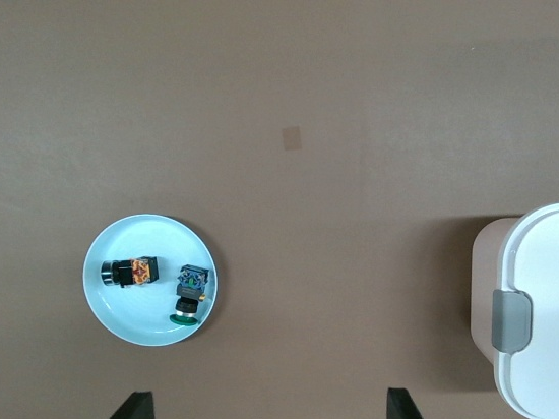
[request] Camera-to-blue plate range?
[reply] 22.0 inches
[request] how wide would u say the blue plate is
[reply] 7.2 inches
